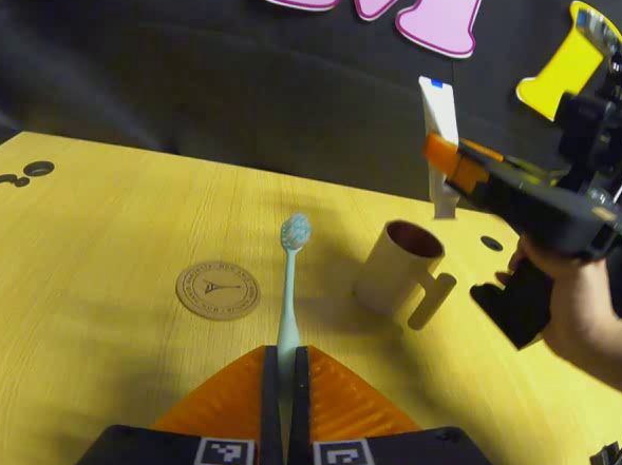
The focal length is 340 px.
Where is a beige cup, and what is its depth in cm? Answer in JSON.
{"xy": [398, 268], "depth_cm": 31.6}
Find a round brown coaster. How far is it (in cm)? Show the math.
Location: (218, 290)
Edge pixels: (175, 291), (260, 291)
Span in the image = 260 - 175 = 85 px
Actual span ~ 8.7 cm
Distance = focal length * actual span / span in the image = 340 * 8.7 / 85 = 34.8 cm
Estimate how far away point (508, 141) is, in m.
0.57
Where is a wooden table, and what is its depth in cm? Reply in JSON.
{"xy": [37, 302], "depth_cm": 24.2}
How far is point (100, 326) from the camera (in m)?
0.25
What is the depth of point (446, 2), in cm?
40.2
